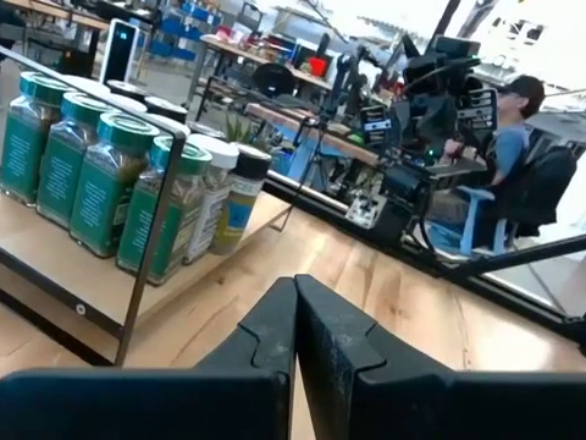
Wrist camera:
distance camera to the table @ (x=354, y=281) (inches)	23
camera depth of the spot at (x=21, y=296) (inches)	12
nearest to cam (the spot at (x=557, y=286)|the spot at (x=29, y=48))	spot at (x=557, y=286)
the spot at (x=29, y=48) ↔ the table @ (x=354, y=281) distance (inches)	143
farther one between the spot at (x=219, y=20) and the spot at (x=106, y=190)	spot at (x=219, y=20)
the spot at (x=401, y=302) or the spot at (x=523, y=18) in front	spot at (x=401, y=302)
Euclidean distance the spot at (x=106, y=190) to the spot at (x=523, y=18) (inches)	160
